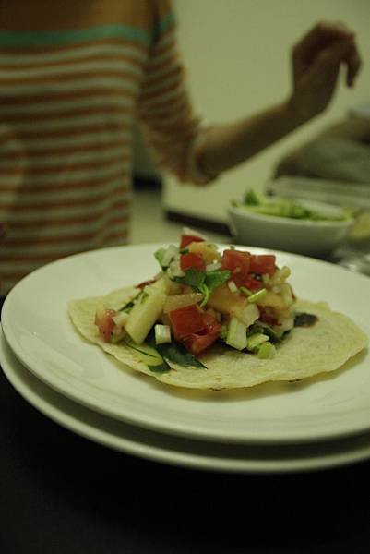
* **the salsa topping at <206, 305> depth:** 48.3 cm
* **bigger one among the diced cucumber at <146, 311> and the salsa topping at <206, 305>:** The salsa topping
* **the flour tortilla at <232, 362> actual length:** 15.1 cm
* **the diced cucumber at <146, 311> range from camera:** 47.0 cm
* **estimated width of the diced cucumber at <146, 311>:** 1.5 cm
